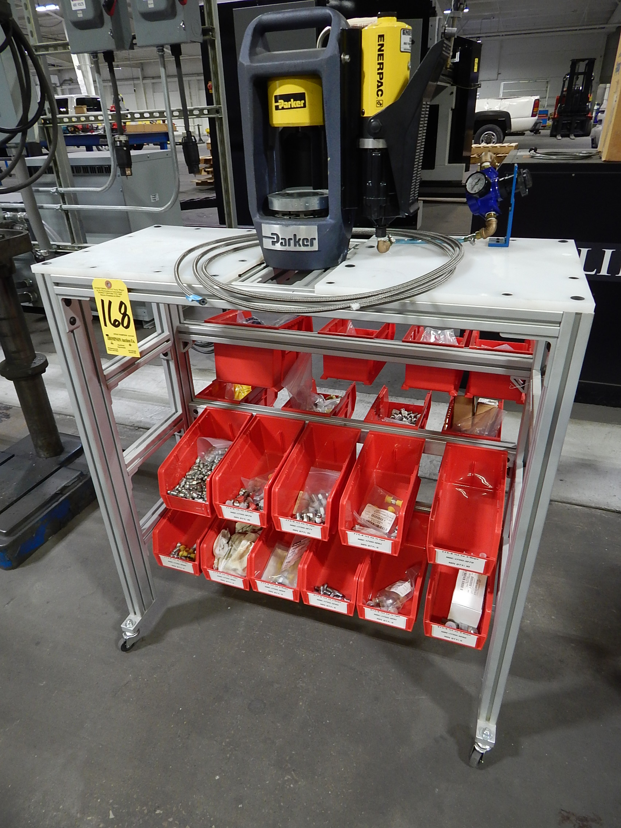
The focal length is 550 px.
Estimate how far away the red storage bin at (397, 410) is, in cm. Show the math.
Edges: (371, 405), (429, 412)
True span ≈ 16.6 cm
Span in the image = √((429 - 371)² + (412 - 405)²) = 58 px
Depth = focal length × true span / span in the image = 550 × 16.6 / 58 = 157.4 cm
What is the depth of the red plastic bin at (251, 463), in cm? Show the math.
Edges: (270, 416), (232, 519)
True span ≈ 28.1 cm
Span in the image = √((270 - 232)² + (519 - 416)²) = 110 px
Depth = focal length × true span / span in the image = 550 × 28.1 / 110 = 140.5 cm
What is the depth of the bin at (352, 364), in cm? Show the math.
Edges: (318, 331), (395, 331)
True span ≈ 21.0 cm
Span in the image = 395 - 318 = 77 px
Depth = focal length × true span / span in the image = 550 × 21.0 / 77 = 150.0 cm
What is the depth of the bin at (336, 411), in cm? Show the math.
Edges: (281, 409), (355, 392)
True span ≈ 22.8 cm
Span in the image = √((355 - 281)² + (409 - 392)²) = 76 px
Depth = focal length × true span / span in the image = 550 × 22.8 / 76 = 165.0 cm
